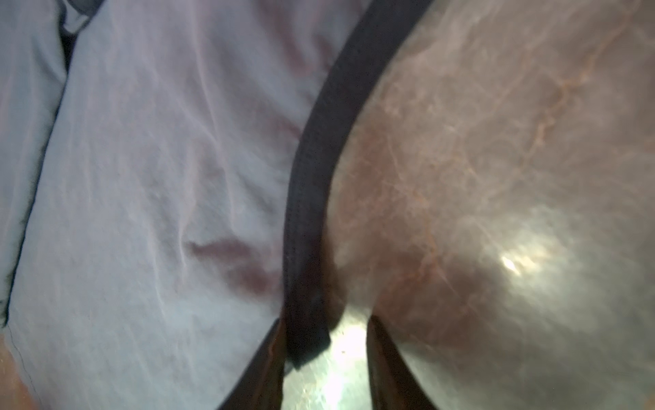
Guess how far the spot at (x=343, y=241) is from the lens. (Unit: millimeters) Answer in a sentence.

The depth of the spot at (x=343, y=241) is 96 mm.

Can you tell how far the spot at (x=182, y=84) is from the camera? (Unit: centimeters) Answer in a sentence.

The distance from the camera to the spot at (x=182, y=84) is 12.2 cm.

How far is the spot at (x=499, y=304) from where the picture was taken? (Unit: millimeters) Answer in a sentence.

Seen from the camera, the spot at (x=499, y=304) lies at a depth of 77 mm.

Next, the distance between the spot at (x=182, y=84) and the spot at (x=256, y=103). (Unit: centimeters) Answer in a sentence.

The distance from the spot at (x=182, y=84) to the spot at (x=256, y=103) is 5.1 cm.

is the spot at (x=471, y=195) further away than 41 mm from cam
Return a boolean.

true

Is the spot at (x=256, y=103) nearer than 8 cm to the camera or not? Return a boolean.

false

